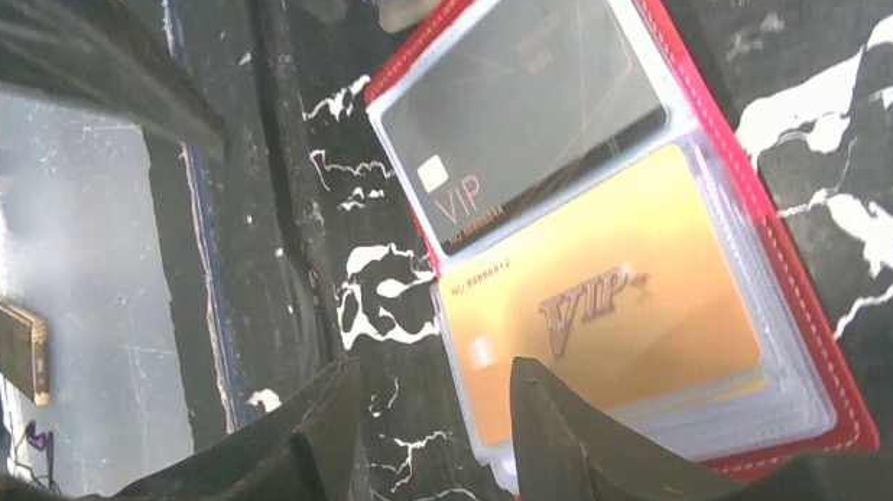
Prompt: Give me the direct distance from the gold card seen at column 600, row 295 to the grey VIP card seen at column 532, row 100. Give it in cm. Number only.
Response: 5.8

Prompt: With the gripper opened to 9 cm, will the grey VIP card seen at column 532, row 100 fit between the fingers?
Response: yes

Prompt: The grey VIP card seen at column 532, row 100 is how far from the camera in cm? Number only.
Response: 17.3

